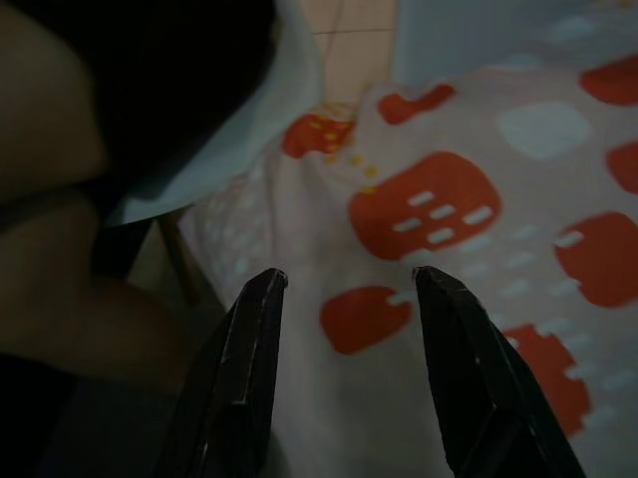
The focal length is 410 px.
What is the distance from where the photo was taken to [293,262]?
29.3cm

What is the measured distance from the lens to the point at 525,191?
10.12 inches

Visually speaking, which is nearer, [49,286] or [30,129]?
[30,129]

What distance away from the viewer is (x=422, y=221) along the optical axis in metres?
0.261

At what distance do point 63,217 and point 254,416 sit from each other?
416mm

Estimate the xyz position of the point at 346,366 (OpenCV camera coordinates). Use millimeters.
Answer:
(16, 84, 265)

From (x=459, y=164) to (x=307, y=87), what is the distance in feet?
1.018

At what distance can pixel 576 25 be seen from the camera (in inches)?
13.57

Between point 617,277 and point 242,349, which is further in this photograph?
point 617,277

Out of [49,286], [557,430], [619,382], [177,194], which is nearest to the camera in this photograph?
[557,430]

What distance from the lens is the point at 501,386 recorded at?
2.78 inches

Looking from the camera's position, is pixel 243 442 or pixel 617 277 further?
pixel 617 277

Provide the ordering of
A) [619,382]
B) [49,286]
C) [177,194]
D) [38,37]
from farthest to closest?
[177,194]
[49,286]
[38,37]
[619,382]

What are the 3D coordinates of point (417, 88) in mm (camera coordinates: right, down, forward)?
(78, -123, 333)

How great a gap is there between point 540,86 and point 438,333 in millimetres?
272

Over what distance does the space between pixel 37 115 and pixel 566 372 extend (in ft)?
1.330

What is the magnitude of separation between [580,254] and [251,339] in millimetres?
231

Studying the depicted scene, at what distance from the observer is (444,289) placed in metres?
0.095

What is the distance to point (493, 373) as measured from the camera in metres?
0.073

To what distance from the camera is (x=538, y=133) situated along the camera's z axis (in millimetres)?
273

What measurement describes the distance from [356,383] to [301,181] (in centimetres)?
14.8

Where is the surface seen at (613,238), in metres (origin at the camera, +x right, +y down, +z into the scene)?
(0.173, 0.000, 0.241)

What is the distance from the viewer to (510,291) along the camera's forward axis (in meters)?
0.239
